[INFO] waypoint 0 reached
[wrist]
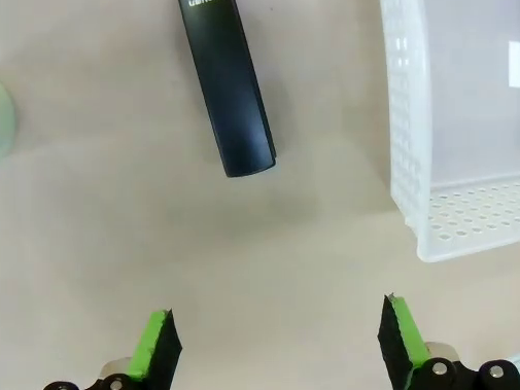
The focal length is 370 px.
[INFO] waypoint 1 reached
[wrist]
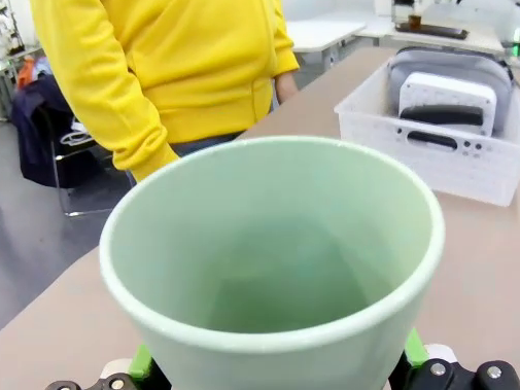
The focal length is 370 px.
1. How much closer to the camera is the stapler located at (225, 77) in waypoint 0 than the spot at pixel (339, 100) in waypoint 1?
43.3 centimetres
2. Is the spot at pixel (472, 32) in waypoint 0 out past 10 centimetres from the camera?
Yes
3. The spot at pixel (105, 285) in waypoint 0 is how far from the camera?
28.1 centimetres
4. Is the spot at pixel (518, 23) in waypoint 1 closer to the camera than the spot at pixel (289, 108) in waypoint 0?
No
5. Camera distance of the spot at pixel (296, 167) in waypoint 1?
12.2 centimetres
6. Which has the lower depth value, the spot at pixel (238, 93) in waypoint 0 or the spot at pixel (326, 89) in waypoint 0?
The spot at pixel (238, 93) in waypoint 0
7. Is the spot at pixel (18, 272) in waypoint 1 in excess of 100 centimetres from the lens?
Yes
